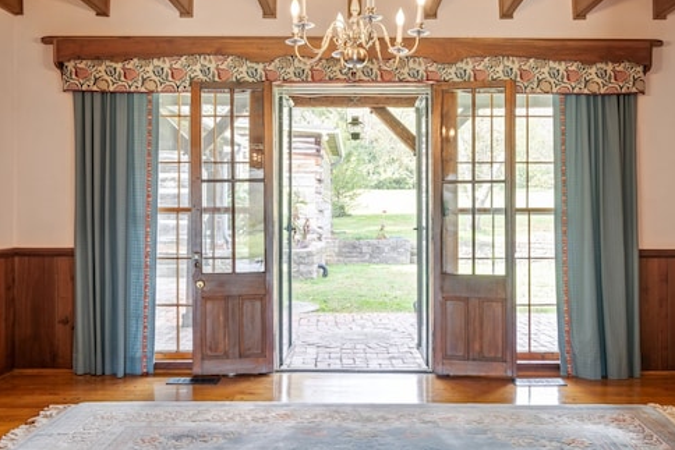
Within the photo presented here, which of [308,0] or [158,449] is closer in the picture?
[158,449]

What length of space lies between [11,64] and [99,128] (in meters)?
0.86

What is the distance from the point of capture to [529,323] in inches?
197

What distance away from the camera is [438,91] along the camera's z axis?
4601mm

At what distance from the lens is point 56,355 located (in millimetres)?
4791

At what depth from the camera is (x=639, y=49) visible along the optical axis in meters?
4.49

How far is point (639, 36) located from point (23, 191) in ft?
16.3

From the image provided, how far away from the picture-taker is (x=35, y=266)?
476 cm

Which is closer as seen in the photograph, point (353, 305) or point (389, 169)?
point (353, 305)

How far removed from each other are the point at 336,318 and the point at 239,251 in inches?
107

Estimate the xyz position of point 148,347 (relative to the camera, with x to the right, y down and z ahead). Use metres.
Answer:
(-1.46, 0.95, 4.73)

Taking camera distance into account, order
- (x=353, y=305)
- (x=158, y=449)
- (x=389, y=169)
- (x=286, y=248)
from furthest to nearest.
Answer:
(x=389, y=169) > (x=353, y=305) > (x=286, y=248) > (x=158, y=449)

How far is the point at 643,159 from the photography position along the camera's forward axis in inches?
181

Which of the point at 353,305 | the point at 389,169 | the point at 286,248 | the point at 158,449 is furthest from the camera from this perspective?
the point at 389,169

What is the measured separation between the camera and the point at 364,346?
563cm

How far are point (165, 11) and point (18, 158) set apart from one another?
1.61 metres

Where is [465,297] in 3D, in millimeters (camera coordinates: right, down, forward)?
(984, 558, 4616)

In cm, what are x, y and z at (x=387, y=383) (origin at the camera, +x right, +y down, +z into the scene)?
(37, 117, 444)

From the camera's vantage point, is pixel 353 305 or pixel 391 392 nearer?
pixel 391 392

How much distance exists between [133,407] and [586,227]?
3.47 m

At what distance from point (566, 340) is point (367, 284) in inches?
190

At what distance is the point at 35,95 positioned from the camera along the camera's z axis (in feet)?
15.4

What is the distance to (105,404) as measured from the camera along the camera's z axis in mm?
4050
